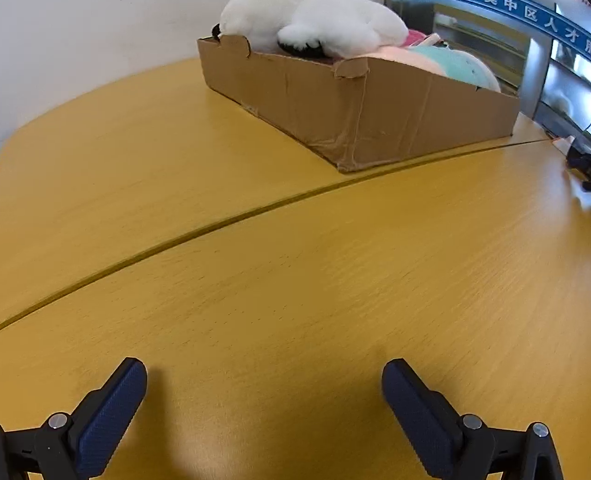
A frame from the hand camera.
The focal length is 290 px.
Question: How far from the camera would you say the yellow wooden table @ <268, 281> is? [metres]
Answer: 0.155 m.

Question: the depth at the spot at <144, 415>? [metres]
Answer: 0.098 m.

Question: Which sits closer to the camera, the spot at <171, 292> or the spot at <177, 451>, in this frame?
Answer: The spot at <177, 451>.

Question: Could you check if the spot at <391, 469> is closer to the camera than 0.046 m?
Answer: Nope.

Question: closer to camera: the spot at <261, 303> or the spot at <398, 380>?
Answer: The spot at <398, 380>.

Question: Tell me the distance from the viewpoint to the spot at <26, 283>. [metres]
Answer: 0.135 m.

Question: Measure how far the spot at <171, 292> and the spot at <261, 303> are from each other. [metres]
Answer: 0.051 m.

